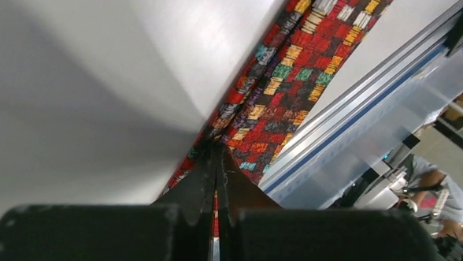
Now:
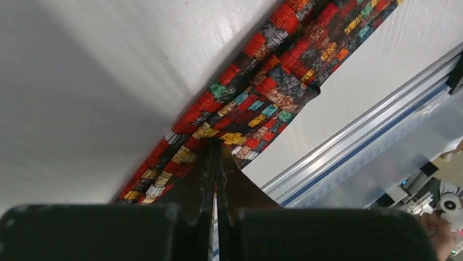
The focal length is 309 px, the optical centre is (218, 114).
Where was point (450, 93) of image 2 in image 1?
[447, 55]
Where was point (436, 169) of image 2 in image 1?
[418, 141]
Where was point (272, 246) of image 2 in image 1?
on the gripper
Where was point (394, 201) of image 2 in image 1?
[378, 175]
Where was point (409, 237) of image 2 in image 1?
on the gripper
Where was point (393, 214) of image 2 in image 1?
on the gripper
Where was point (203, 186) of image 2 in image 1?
on the gripper
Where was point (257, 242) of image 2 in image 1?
on the gripper
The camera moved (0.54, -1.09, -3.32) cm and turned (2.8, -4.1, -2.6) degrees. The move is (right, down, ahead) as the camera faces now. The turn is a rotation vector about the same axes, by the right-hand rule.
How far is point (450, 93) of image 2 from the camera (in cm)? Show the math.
Match in image 1: (447, 55)
Lens distortion: small
With the camera's turn undone = (447, 55) rotated by (-2.8, 4.1, 2.6) degrees = (484, 79)
Shift in x = 484 − 450 = 34 px
Pixels from centre = 484 − 218 = 266 px
Depth = (focal length × move right − pixels from centre × move ahead) ÷ shift = (309 × 0.54 − 266 × (-3.32)) ÷ 34 = (166.86 − (-883.12)) ÷ 34 = 1049.98 ÷ 34 = 30.9 cm
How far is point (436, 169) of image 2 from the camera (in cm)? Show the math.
Match in image 1: (418, 141)
Lens distortion: small
With the camera's turn undone = (418, 141) rotated by (-2.8, 4.1, 2.6) degrees = (450, 168)
Shift in x = 450 − 436 = 14 px
Pixels from centre = 450 − 218 = 232 px
Depth = (focal length × move right − pixels from centre × move ahead) ÷ shift = (309 × 0.54 − 232 × (-3.32)) ÷ 14 = (166.86 − (-770.24)) ÷ 14 = 937.1 ÷ 14 = 66.9 cm
